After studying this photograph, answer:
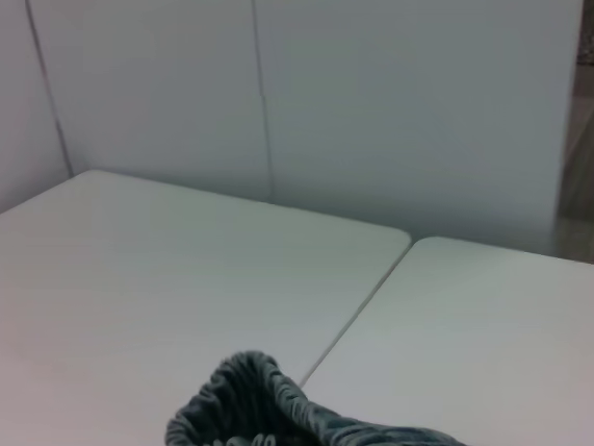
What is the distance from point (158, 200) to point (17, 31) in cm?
34.6

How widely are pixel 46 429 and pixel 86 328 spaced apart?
0.477ft

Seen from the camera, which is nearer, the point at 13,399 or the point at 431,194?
the point at 13,399

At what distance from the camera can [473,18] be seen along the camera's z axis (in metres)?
0.707

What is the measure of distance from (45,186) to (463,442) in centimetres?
81.7

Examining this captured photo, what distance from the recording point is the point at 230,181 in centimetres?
97.9

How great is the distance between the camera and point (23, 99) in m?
1.004

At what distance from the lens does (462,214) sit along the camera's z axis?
824 mm

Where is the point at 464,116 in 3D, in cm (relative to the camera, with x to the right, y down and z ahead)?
(20.0, -12.8, 76.4)

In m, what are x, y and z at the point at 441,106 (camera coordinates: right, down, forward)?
(0.175, -0.140, 0.771)

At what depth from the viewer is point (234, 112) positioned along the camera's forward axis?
0.915 meters

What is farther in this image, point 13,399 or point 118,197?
point 118,197

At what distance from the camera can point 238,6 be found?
83.4cm

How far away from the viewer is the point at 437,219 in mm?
845

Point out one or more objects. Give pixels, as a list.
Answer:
- gathered elastic waist (270, 421)

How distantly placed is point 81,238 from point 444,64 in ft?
1.753

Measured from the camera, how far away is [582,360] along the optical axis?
588 mm

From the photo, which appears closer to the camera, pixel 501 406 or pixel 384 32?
pixel 501 406
